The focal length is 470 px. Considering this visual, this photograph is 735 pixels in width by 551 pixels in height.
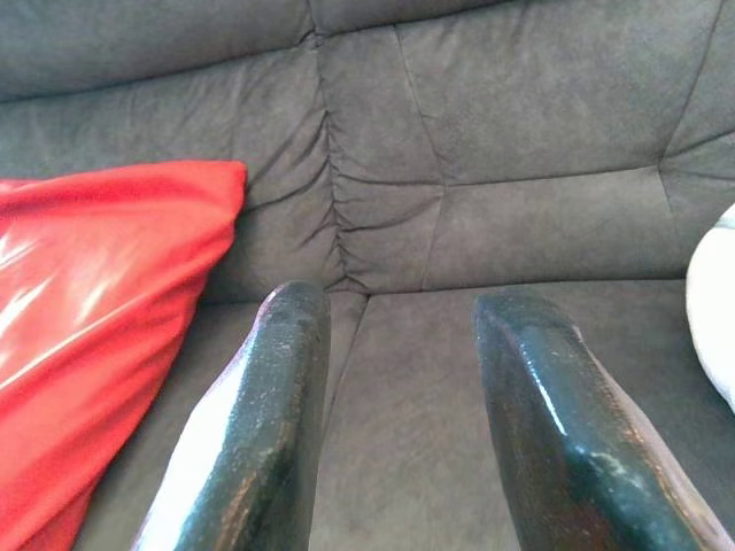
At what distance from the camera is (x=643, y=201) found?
49.4 centimetres

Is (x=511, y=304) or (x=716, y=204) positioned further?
(x=716, y=204)

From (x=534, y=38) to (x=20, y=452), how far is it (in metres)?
0.609

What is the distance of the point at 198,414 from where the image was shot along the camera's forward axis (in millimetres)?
63

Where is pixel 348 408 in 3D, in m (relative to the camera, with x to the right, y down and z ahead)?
(-0.022, 0.136, 0.459)

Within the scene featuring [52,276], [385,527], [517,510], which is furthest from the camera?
[52,276]

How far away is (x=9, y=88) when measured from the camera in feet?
2.100

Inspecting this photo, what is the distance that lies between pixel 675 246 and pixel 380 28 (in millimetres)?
405

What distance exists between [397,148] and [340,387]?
0.281 m

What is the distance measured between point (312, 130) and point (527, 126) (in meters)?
0.255

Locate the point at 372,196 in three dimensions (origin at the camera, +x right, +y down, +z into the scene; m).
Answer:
(0.002, -0.092, 0.580)

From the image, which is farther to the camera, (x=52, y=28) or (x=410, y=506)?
(x=52, y=28)

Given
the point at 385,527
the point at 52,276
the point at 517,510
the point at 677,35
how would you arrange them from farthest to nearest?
the point at 52,276, the point at 677,35, the point at 385,527, the point at 517,510

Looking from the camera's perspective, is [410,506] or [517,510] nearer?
[517,510]

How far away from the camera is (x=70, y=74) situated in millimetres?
612

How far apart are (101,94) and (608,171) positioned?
2.115 ft

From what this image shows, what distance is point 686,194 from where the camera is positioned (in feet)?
1.591

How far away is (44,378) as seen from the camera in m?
0.422

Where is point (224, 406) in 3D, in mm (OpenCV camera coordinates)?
(-19, 18, 60)

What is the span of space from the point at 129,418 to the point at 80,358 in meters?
0.074

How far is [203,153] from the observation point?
1.961ft

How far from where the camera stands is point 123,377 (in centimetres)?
45.7

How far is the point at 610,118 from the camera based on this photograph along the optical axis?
478mm
